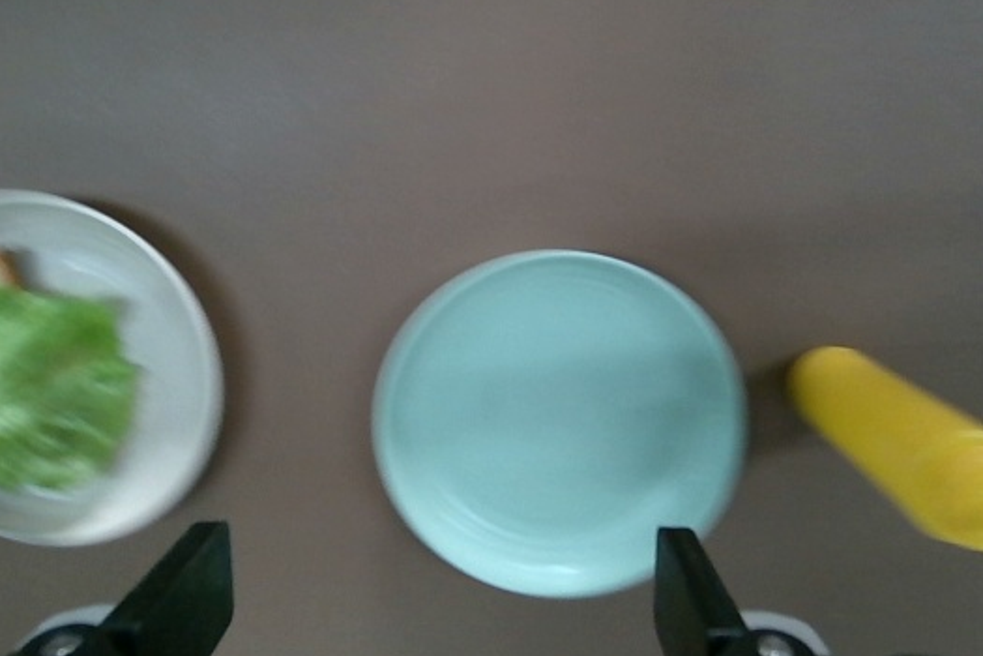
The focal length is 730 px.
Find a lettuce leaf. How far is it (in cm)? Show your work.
Location: (14, 379)
Opposite edges: (16, 289), (16, 488)
Size in pixels = 488 − 289 = 199 px
True size ≈ 10.9 cm
Depth = focal length × true size / size in pixels = 730 × 10.9 / 199 = 40.0 cm
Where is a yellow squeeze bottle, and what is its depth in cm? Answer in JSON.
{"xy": [967, 482], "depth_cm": 27.0}
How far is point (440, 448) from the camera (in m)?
0.417
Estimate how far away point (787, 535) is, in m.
0.434
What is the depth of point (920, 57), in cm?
38.6
